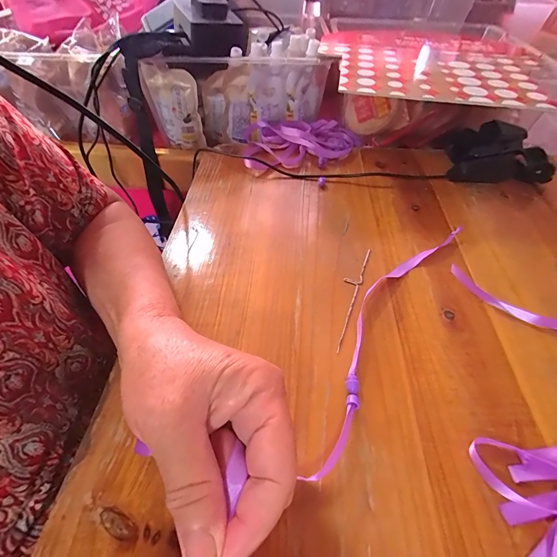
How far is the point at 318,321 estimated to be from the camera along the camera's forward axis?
27.3 cm

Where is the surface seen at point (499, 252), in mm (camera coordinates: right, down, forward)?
(226, -27, 331)

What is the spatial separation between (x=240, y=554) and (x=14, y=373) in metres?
0.175

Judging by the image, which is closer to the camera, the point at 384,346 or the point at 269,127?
the point at 384,346

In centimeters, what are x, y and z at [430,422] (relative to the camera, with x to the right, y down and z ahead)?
(10.4, 9.8, 22.2)

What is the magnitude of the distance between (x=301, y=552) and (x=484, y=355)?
0.189 meters

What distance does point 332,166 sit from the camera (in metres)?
0.433

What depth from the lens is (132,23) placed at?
61.9 centimetres

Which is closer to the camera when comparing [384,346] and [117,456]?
[117,456]

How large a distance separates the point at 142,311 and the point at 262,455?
105 millimetres

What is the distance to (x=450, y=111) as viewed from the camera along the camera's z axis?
1.463 feet

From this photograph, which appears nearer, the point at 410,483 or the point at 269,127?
the point at 410,483

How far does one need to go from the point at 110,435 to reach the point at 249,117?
46.2 cm

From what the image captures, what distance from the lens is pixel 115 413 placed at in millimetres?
226

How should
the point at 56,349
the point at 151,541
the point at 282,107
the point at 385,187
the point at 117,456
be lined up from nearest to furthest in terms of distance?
the point at 151,541 < the point at 117,456 < the point at 56,349 < the point at 385,187 < the point at 282,107

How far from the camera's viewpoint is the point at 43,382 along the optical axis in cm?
23.0

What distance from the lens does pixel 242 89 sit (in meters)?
0.479

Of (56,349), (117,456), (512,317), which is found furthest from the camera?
(512,317)

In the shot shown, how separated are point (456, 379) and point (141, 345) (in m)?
0.220

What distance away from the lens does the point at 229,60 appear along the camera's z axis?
45.0 centimetres

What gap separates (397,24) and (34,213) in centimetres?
68.3

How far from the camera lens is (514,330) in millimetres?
268

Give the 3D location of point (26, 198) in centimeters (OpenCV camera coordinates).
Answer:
(-17.5, -5.6, 22.6)
